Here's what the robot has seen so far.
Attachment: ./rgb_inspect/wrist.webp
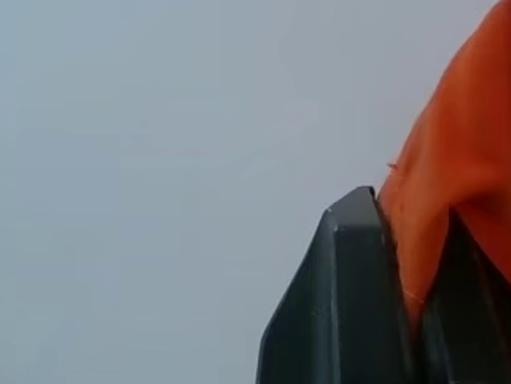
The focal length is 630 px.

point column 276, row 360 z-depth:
0.066 metres
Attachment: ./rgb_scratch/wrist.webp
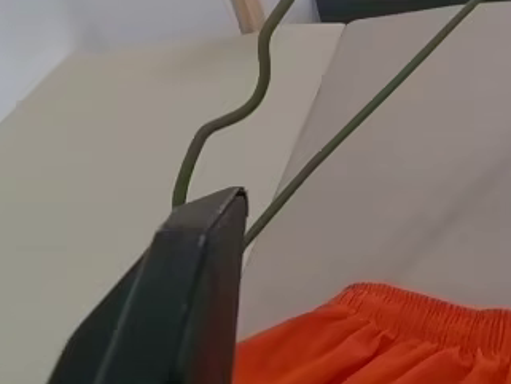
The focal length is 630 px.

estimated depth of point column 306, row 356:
0.351 metres
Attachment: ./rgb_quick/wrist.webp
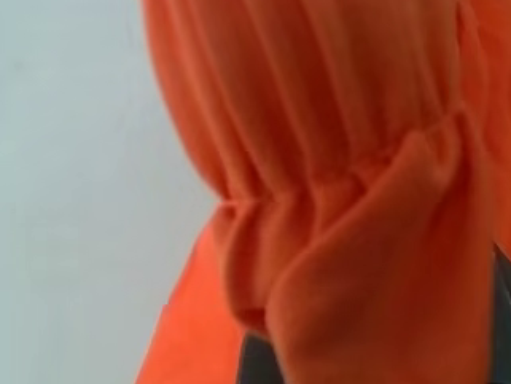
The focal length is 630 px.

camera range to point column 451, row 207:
0.064 metres
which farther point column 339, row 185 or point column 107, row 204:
point column 107, row 204
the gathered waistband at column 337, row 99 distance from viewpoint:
0.062 metres
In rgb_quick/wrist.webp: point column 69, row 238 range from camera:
0.283 metres
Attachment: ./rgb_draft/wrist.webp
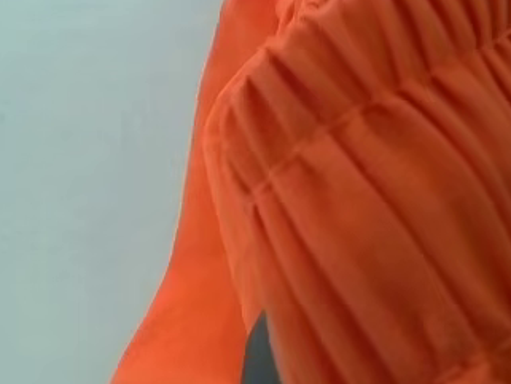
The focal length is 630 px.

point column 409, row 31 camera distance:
0.074 metres
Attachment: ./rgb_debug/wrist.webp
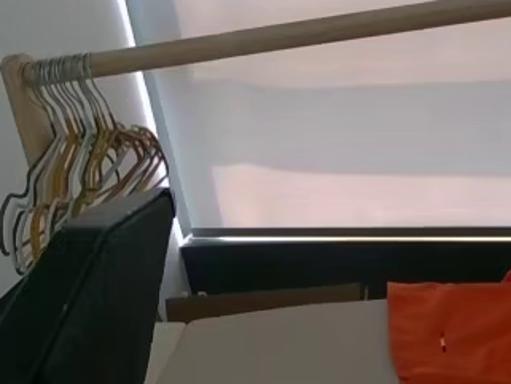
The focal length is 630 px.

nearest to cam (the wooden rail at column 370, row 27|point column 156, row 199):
point column 156, row 199
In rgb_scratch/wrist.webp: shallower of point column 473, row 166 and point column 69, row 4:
point column 473, row 166
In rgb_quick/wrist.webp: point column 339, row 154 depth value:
0.063 metres
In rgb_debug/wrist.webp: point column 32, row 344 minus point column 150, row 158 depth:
-0.804 metres
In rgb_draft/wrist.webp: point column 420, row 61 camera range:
0.075 metres
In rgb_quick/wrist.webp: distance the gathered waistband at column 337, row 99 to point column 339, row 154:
0.005 metres
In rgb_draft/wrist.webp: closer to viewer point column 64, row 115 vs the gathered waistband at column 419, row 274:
the gathered waistband at column 419, row 274
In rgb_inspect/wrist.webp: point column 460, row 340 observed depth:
0.063 metres
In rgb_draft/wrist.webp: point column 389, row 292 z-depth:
0.072 metres
